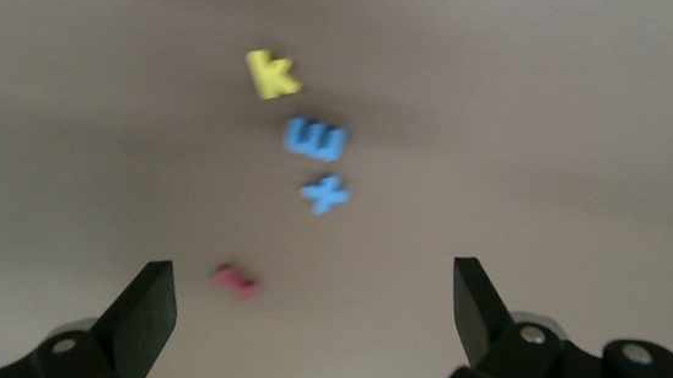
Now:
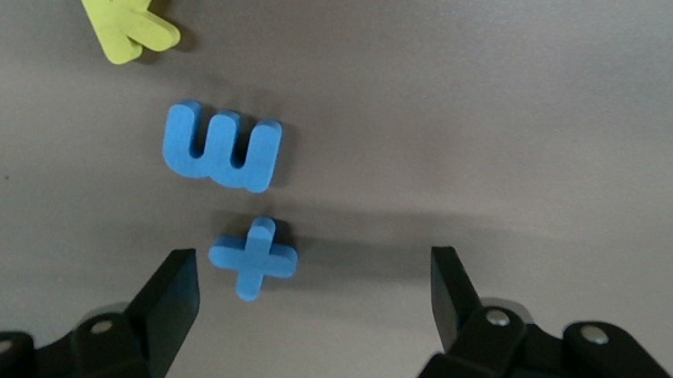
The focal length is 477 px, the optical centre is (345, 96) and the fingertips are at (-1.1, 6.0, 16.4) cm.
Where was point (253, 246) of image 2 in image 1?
[324, 187]
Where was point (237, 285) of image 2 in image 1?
[312, 207]
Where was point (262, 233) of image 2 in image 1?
[329, 181]
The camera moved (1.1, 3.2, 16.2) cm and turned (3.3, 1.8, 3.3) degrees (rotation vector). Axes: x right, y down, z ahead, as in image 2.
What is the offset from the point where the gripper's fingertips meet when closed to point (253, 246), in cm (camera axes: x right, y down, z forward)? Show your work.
In image 1: (324, 187)
Lens distortion: small
Without the rotation = (324, 187) rotated by (-3.3, -1.8, -3.3) degrees = (315, 218)
Shift in x = 315 − 253 = 62 px
Pixels from centre = 315 − 345 = -30 px
Depth = (focal length × move right − pixels from centre × move ahead) / shift = (477 × 1.1 − (-30) × 16.2) / 62 = (524.7 − (-486)) / 62 = 1010.7 / 62 = 16.3 cm
Right of the camera = (x − centre x) × depth / focal length = (253 − 345) × 16.3 / 477 = -3.1 cm
Down from the camera = (y − centre y) × depth / focal length = (246 − 96) × 16.3 / 477 = 5.1 cm
Offset = (right, down, depth) − fingertips = (-3.1, 5.1, 16.3) − (-1.1, 6.0, 16.4) = (-2.0, -0.9, -0.1) cm
Is that point where the fingertips would close? maybe
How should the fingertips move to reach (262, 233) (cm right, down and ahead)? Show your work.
In image 1: (329, 181)
Lens distortion: small
Without the rotation = (329, 181) rotated by (-3.3, -1.8, -3.3) degrees = (319, 211)
Shift in x = 319 − 262 = 57 px
Pixels from centre = 319 − 345 = -26 px
Depth = (focal length × move right − pixels from centre × move ahead) / shift = (477 × 1.1 − (-26) × 16.2) / 57 = (524.7 − (-421.2)) / 57 = 945.9 / 57 = 16.6 cm
Right of the camera = (x − centre x) × depth / focal length = (262 − 345) × 16.6 / 477 = -2.9 cm
Down from the camera = (y − centre y) × depth / focal length = (233 − 96) × 16.6 / 477 = 4.8 cm
Offset = (right, down, depth) − fingertips = (-2.9, 4.8, 16.6) − (-1.1, 6.0, 16.4) = (-1.8, -1.2, 0.2) cm
Is that point where the fingertips would close? maybe
